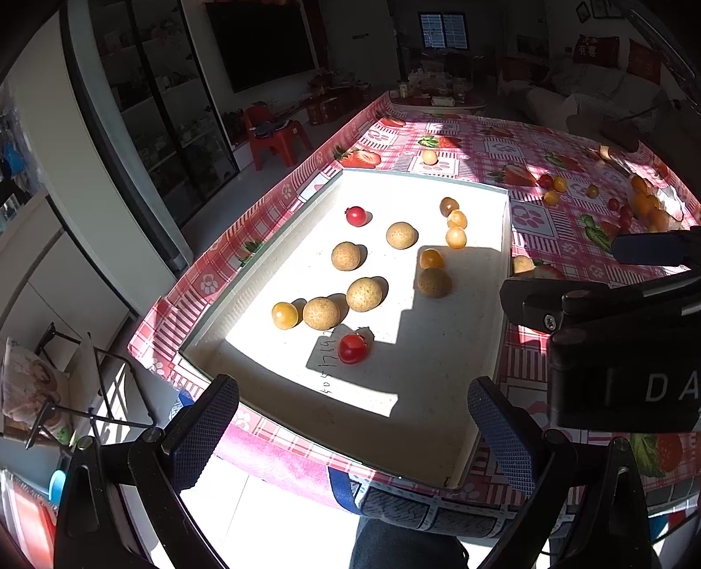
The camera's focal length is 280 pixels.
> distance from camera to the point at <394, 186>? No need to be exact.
About 0.31 meters.
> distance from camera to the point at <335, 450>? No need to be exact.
About 0.12 meters.
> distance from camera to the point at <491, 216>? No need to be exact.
About 0.27 meters.
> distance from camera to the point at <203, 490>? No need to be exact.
About 0.56 meters.
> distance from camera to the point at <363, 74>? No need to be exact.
About 3.59 meters.
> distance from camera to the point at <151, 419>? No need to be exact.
About 0.71 meters.
